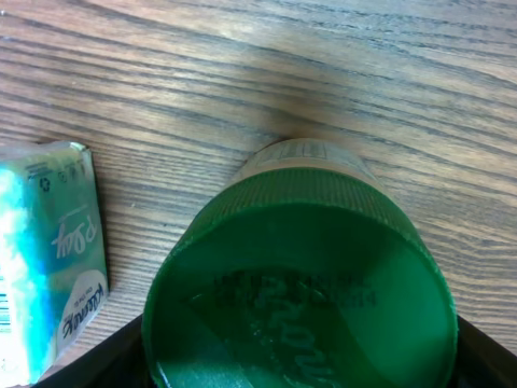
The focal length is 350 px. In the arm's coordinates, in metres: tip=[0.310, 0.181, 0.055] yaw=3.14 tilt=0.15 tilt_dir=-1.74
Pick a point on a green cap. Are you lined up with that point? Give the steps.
Green cap: at (299, 301)
Where the gripper would land: (309, 320)
Error right in the picture ≈ -0.002 m
Error up in the picture ≈ 0.021 m
Picture right, in the arm's axes = (cos(yaw), sin(yaw)) = (cos(3.14), sin(3.14)) = (-1.000, 0.002)
Picture up, in the arm's axes = (-sin(yaw), cos(yaw)) = (-0.002, -1.000)
Move = error right · picture right + error up · picture up = -0.002 · (-1.000, 0.002) + 0.021 · (-0.002, -1.000) = (0.002, -0.021) m
New position = tip + move = (0.310, 0.181) + (0.002, -0.021) = (0.312, 0.160) m
Length of the move = √(0.002² + (-0.021)²) = 0.021 m
Lined up (within 0.02 m)? 0.021 ≥ 0.02, so no
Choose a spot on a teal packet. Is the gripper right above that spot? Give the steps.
Teal packet: at (37, 254)
Where the gripper would land: (309, 320)
Error right in the picture ≈ -0.087 m
Error up in the picture ≈ 0.010 m
Picture right, in the arm's axes = (cos(yaw), sin(yaw)) = (cos(3.14), sin(3.14)) = (-1.000, 0.002)
Picture up, in the arm's axes = (-sin(yaw), cos(yaw)) = (-0.002, -1.000)
Move = error right · picture right + error up · picture up = -0.087 · (-1.000, 0.002) + 0.010 · (-0.002, -1.000) = (0.087, -0.010) m
New position = tip + move = (0.310, 0.181) + (0.087, -0.010) = (0.397, 0.171) m
Length of the move = √(0.087² + (-0.010)²) = 0.088 m
Lined up (within 0.02 m)? 0.088 ≥ 0.02, so no
